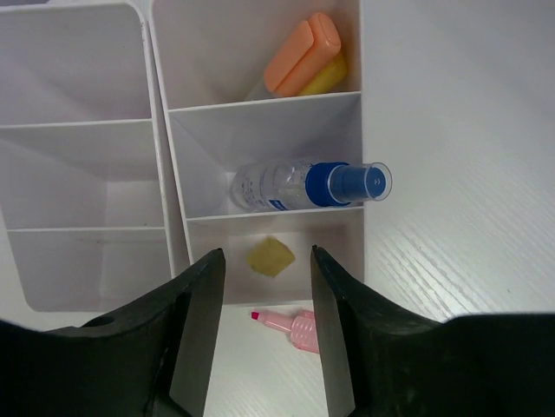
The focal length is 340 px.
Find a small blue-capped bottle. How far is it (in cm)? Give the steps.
Pixel: (278, 184)
Opposite edges: (310, 163), (311, 208)
Size in the image = √((311 − 310)² + (208 − 163)²) = 45 px
Real size ≈ 2.4 cm
Depth = focal length × real size / size in the image = 340 × 2.4 / 45 = 18.1 cm
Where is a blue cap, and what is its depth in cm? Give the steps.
Pixel: (316, 187)
Opposite edges: (325, 162), (327, 205)
Size in the image = √((327 − 325)² + (205 − 162)²) = 43 px
Real size ≈ 2.1 cm
Depth = focal length × real size / size in the image = 340 × 2.1 / 43 = 16.6 cm
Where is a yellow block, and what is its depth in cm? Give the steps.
Pixel: (270, 256)
Opposite edges: (256, 271), (283, 244)
Size in the image = √((283 − 256)² + (271 − 244)²) = 38 px
Real size ≈ 2.8 cm
Depth = focal length × real size / size in the image = 340 × 2.8 / 38 = 25.1 cm
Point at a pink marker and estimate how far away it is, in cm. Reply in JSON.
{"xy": [299, 327], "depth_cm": 23.9}
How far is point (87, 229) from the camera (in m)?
0.185
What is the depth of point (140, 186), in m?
0.273
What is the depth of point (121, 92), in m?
0.213
